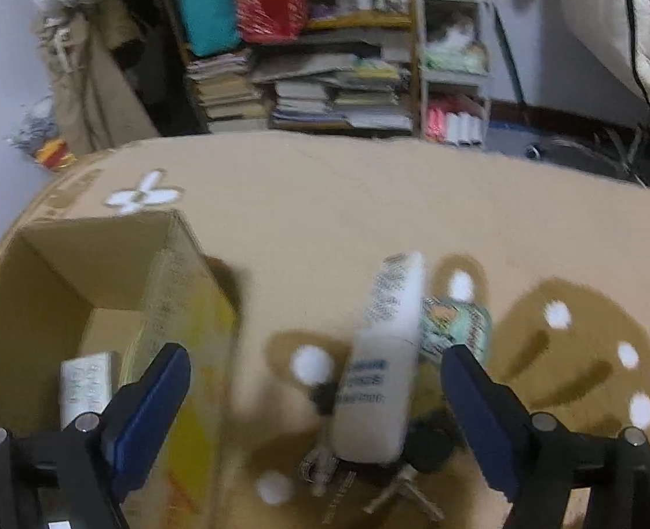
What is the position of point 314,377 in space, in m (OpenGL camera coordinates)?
(-0.007, -0.073, -0.224)

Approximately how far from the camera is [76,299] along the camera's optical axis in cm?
24.2

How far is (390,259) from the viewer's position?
266mm

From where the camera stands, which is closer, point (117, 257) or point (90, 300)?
point (117, 257)

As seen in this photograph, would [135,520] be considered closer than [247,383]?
Yes

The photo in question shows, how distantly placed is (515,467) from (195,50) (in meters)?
1.10

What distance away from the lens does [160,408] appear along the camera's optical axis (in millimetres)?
83

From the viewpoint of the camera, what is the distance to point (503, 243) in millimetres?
270

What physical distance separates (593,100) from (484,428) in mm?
1425

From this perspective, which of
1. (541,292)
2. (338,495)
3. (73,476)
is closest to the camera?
(73,476)

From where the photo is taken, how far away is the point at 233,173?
374 mm

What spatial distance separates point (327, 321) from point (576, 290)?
0.651 feet

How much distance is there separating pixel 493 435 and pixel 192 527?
0.16 m

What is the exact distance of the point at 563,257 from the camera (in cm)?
25.2

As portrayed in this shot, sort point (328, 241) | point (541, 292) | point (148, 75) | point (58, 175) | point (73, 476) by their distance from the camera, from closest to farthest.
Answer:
point (73, 476) < point (541, 292) < point (328, 241) < point (58, 175) < point (148, 75)

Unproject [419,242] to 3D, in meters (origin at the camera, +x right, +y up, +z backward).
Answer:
(0.077, 0.018, -0.283)

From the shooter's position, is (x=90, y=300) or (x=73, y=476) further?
(x=90, y=300)

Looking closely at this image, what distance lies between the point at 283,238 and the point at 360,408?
167mm

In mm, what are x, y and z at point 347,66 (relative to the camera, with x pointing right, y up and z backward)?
(66, 555, -896)

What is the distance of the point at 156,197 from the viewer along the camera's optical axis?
1.189 ft

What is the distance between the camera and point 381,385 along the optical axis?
178 mm

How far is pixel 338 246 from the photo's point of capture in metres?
0.29

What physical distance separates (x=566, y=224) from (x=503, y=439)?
28.7 cm
